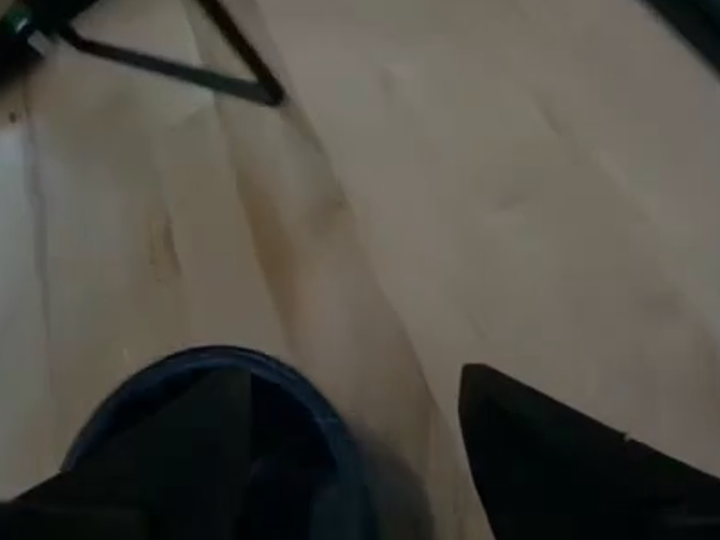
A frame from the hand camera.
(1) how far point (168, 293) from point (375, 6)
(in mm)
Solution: ~188 mm
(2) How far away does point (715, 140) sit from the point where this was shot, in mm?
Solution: I'd estimate 230 mm.
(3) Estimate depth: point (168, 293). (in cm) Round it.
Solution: Point (168, 293) sits about 30 cm away.
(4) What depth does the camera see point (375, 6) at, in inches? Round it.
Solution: Point (375, 6) sits about 13 in away.
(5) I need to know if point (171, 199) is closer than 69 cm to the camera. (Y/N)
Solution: Y
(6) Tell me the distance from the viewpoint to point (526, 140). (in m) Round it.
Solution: The depth is 0.26 m.
